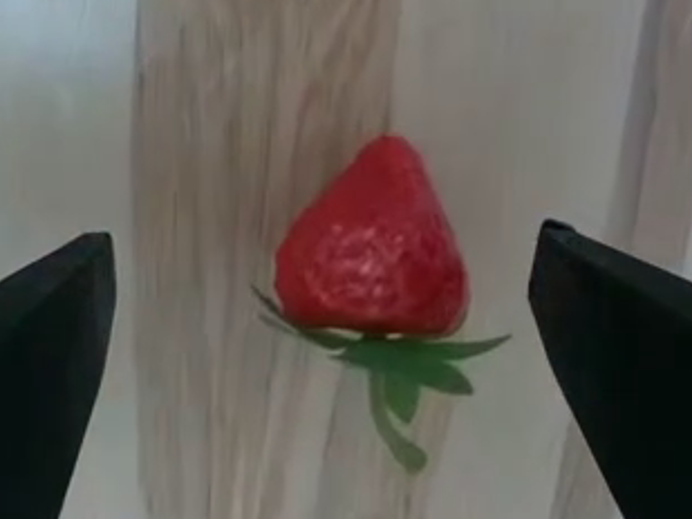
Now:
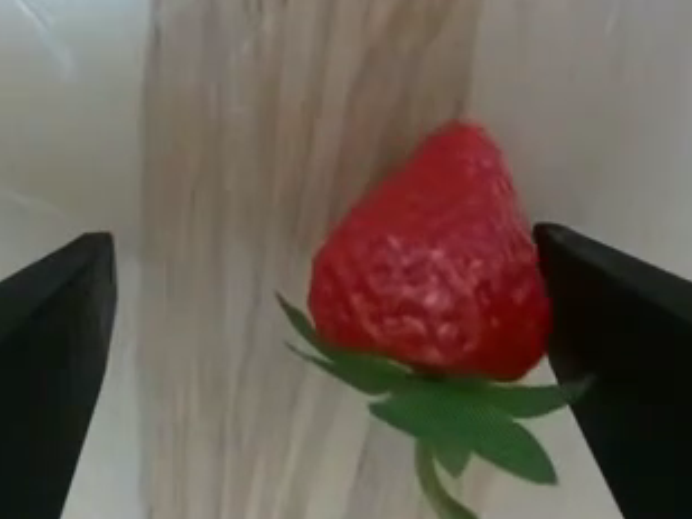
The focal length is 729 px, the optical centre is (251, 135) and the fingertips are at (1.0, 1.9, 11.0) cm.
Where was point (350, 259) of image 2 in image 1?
[305, 244]
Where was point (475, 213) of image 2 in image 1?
[398, 201]
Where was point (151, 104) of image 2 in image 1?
[138, 130]
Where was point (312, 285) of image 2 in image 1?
[274, 264]
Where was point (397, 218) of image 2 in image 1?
[339, 209]
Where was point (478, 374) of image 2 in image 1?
[411, 327]
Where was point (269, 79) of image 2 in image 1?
[232, 106]
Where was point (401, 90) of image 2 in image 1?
[339, 109]
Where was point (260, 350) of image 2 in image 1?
[238, 333]
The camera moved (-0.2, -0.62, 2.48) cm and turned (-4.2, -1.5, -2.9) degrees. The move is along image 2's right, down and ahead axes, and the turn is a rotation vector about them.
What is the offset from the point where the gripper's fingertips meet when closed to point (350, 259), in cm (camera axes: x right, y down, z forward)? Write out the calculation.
In image 1: (305, 244)
Lens distortion: small
Without the rotation = (305, 244) rotated by (4.2, 1.5, 2.9) degrees = (319, 193)
Parallax in y = 193 - 259 = -66 px
Pixels from centre = 193 - 135 = 58 px
Depth = (focal length * move down - pixels from centre * move ahead) / parallax = (729 * (-0.62) - 58 * 2.48) / (-66) = (-451.98 - 143.84) / (-66) = -595.82 / (-66) = 9.0 cm
Right of the camera = (x - centre x) * depth / focal length = (350 - 251) * 9.0 / 729 = 1.2 cm
Down from the camera = (y - centre y) * depth / focal length = (259 - 135) * 9.0 / 729 = 1.5 cm
Offset = (right, down, depth) - fingertips = (1.2, 1.5, 9.0) - (1.0, 1.9, 11.0) = (0.2, -0.4, -2.0) cm
Is that point where the fingertips would close? yes
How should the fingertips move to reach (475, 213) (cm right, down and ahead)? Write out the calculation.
In image 1: (398, 201)
Lens distortion: small
Without the rotation = (398, 201) rotated by (4.2, 1.5, 2.9) degrees = (415, 155)
Parallax in x = 415 - 475 = -60 px
Pixels from centre = 415 - 251 = 164 px
Depth = (focal length * move right - pixels from centre * move ahead) / parallax = (729 * (-0.2) - 164 * 2.48) / (-60) = (-145.8 - 406.72) / (-60) = -552.52 / (-60) = 9.2 cm
Right of the camera = (x - centre x) * depth / focal length = (475 - 251) * 9.2 / 729 = 2.8 cm
Down from the camera = (y - centre y) * depth / focal length = (213 - 135) * 9.2 / 729 = 1.0 cm
Offset = (right, down, depth) - fingertips = (2.8, 1.0, 9.2) - (1.0, 1.9, 11.0) = (1.8, -0.9, -1.8) cm
Is that point where the fingertips would close? maybe
